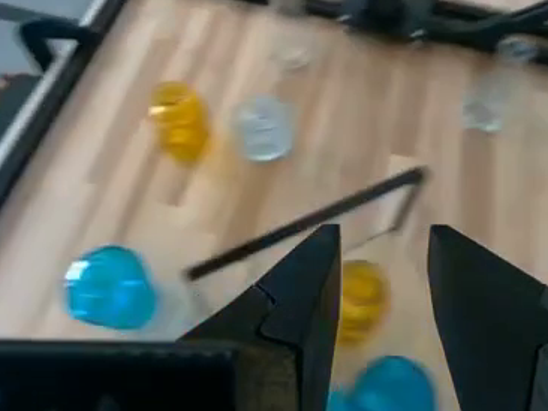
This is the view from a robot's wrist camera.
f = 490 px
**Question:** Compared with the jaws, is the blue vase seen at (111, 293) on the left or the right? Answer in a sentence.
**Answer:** With respect to the fingers, the blue vase seen at (111, 293) is located on the left.

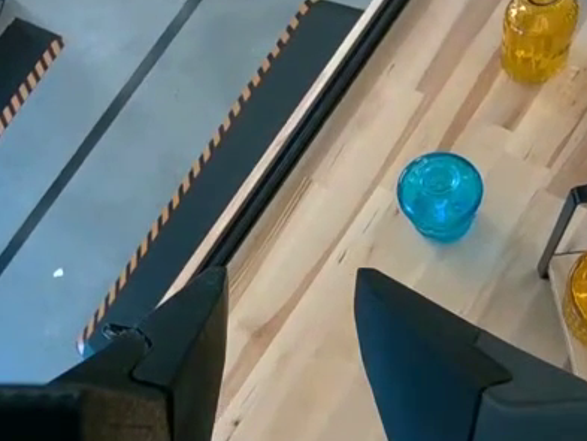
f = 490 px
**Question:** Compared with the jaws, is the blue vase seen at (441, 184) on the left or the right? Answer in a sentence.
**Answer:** With respect to the fingers, the blue vase seen at (441, 184) is located on the right.

